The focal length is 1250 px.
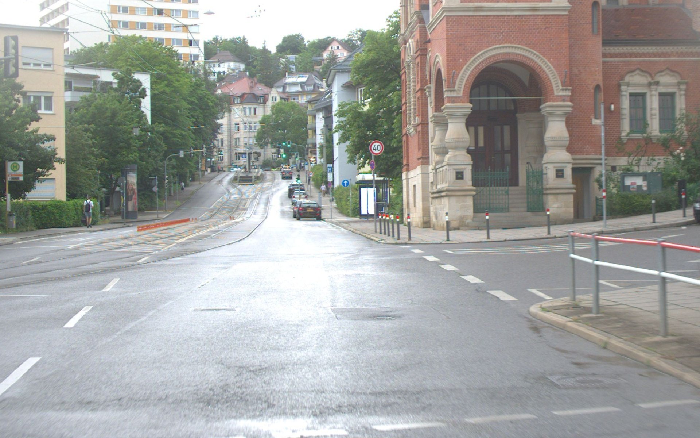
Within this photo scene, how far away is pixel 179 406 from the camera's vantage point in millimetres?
9124

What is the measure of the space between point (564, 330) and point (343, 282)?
6.98 metres

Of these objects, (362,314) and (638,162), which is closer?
(362,314)

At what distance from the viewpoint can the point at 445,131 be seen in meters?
52.7

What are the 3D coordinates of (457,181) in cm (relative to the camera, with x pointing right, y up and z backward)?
(396, 117, -4494)

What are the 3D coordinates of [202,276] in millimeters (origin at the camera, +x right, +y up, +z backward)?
(-2648, -1119, -22823)

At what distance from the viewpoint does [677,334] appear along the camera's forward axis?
496 inches

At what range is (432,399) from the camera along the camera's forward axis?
9426 mm

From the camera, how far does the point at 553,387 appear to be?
9916mm

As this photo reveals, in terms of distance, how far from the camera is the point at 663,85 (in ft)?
161

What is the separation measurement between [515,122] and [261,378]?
39.6 metres

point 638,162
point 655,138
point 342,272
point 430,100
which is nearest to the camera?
point 342,272

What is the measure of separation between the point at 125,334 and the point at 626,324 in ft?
18.2

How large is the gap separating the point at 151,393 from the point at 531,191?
124ft

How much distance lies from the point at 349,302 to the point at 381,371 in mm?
7010

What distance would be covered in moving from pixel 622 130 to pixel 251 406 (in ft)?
138

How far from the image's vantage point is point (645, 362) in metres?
11.4

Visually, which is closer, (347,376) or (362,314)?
(347,376)

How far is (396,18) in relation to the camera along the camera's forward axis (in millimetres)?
71181

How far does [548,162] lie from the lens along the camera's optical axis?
4871 cm

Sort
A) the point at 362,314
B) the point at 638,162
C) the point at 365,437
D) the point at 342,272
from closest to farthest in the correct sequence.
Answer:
the point at 365,437 < the point at 362,314 < the point at 342,272 < the point at 638,162

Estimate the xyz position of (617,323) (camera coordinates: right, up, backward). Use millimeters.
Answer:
(3009, -1209, -13924)

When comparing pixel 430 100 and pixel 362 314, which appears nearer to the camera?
pixel 362 314
